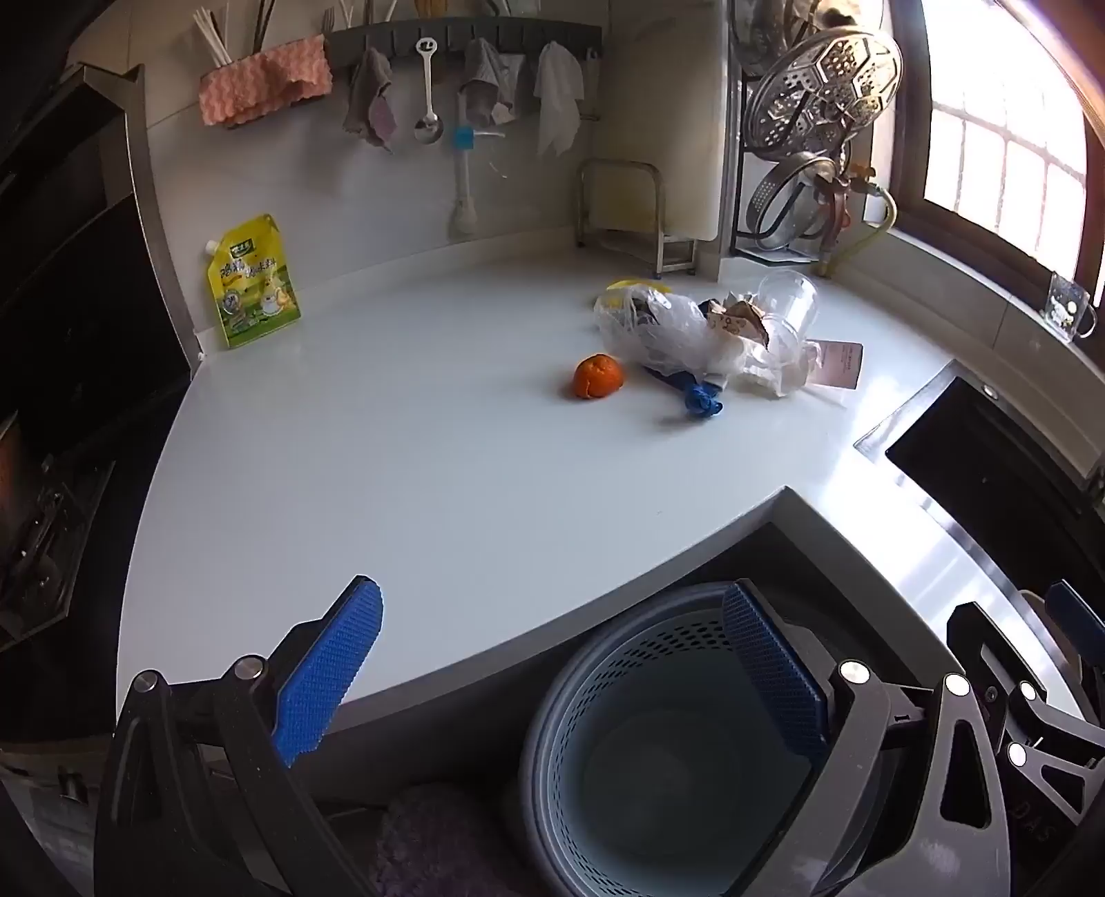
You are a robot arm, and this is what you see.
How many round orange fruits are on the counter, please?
Just one.

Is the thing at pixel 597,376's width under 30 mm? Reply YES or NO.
NO.

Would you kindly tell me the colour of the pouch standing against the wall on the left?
The pouch is mostly yellow, with some green.

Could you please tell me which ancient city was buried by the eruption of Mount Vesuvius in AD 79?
The Roman city of Pompeii was buried by that eruption.

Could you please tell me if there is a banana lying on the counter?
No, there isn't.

